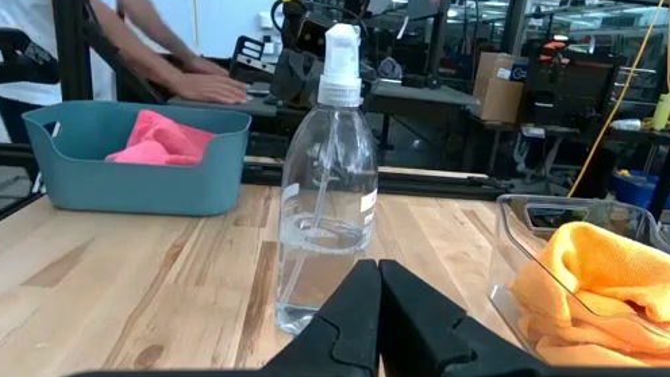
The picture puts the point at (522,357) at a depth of 0.06m.
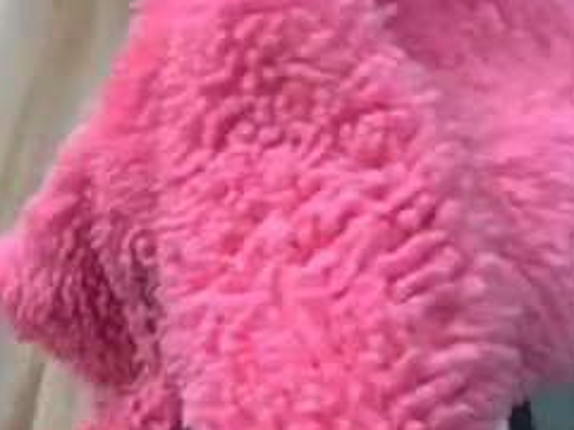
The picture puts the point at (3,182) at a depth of 0.49m.
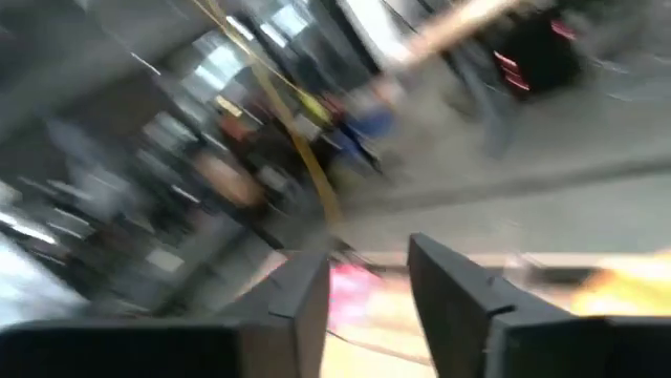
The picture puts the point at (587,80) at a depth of 2.44m.
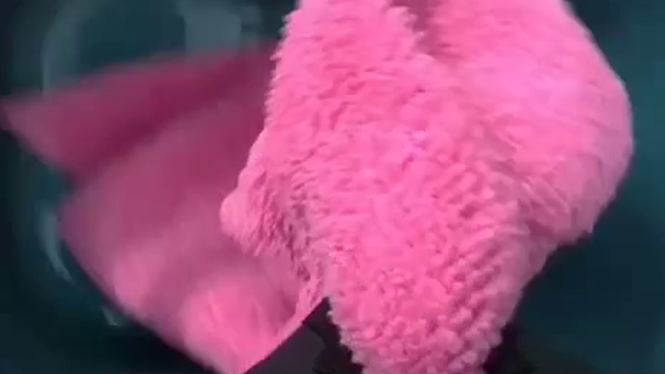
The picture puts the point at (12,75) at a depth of 0.18m.
